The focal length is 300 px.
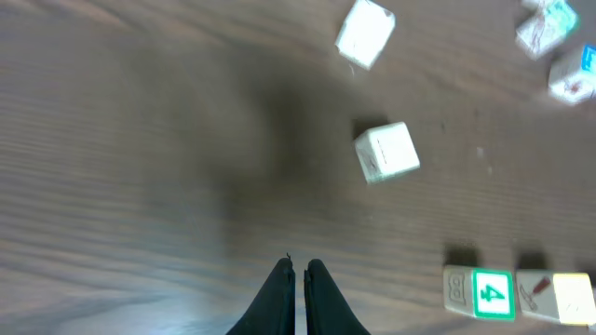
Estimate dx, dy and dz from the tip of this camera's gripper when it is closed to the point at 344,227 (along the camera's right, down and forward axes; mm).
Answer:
(32, 8, 118)

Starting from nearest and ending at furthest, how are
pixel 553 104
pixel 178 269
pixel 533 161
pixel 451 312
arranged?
pixel 178 269, pixel 451 312, pixel 533 161, pixel 553 104

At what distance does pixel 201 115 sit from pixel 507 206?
0.815 feet

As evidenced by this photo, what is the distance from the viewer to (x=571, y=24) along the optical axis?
0.868ft

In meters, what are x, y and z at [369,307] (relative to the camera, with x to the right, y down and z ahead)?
(0.046, 0.094, 0.203)

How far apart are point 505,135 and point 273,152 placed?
0.660ft

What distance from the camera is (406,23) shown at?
0.881 ft

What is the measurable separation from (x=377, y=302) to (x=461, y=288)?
0.182 ft

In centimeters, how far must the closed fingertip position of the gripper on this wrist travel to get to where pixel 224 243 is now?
11.3

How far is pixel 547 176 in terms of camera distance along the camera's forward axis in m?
0.256

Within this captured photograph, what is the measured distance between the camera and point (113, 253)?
0.600ft

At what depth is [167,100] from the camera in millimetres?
212

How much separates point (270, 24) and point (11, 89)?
7.19 inches

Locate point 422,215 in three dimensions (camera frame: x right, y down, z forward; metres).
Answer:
(0.091, 0.035, 0.226)

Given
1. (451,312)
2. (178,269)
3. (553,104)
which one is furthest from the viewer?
(553,104)

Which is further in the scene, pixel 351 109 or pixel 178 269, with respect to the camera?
pixel 351 109

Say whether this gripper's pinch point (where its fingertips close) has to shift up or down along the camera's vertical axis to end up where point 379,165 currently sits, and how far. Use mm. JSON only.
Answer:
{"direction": "up", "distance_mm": 36}

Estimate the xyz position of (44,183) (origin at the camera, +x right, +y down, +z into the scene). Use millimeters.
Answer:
(-159, 10, 185)

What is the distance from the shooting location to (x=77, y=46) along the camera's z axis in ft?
0.690

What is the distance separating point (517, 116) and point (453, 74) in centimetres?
6.9

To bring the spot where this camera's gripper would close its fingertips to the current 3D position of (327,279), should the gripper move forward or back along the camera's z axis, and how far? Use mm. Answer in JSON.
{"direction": "back", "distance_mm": 18}

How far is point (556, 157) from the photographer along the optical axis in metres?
0.263

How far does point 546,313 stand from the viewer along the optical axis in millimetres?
204

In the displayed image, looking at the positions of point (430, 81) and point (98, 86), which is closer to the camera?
point (98, 86)

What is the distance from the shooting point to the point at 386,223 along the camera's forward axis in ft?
0.720

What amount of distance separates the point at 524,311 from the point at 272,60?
0.872 feet

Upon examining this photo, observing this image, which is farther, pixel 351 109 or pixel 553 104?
pixel 553 104
